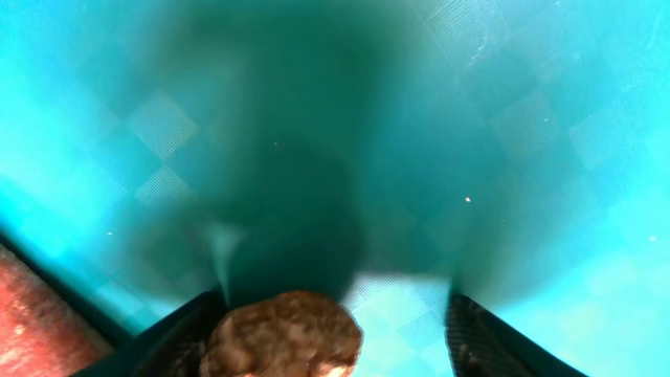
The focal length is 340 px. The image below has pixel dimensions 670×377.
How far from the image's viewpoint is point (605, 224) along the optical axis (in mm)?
86

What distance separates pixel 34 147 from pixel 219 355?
6.4 centimetres

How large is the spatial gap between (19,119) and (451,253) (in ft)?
0.351

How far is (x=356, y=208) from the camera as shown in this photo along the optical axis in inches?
3.31

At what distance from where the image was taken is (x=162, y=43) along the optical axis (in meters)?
0.069

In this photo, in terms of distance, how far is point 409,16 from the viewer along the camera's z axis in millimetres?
67

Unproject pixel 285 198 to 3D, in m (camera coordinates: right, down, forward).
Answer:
(-0.012, 0.002, 0.083)

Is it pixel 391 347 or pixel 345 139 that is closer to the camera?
pixel 345 139

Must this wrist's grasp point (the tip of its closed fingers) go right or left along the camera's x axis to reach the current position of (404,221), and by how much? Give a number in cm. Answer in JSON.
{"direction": "right", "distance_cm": 1.8}

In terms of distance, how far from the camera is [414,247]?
0.088m

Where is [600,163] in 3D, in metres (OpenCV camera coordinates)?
(0.062, -0.006, 0.080)

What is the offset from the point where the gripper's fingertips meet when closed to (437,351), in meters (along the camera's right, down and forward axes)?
(0.032, 0.016, 0.008)

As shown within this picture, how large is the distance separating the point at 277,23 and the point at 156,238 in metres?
0.060

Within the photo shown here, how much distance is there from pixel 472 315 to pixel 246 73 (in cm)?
7.5

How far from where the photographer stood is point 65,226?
85 millimetres

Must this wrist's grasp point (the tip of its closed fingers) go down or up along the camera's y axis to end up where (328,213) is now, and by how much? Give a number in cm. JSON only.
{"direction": "up", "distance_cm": 2.8}

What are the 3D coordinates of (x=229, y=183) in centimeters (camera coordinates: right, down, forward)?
(-2.5, -0.1, 8.1)

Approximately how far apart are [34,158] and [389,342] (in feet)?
0.342

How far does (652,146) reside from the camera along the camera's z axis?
3.06 inches

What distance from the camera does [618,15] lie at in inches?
2.66

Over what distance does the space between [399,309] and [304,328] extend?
0.032 m

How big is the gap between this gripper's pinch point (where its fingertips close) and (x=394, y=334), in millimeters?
21

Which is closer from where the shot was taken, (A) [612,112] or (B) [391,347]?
(A) [612,112]

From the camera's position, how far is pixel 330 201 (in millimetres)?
83

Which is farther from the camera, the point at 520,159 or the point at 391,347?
the point at 391,347
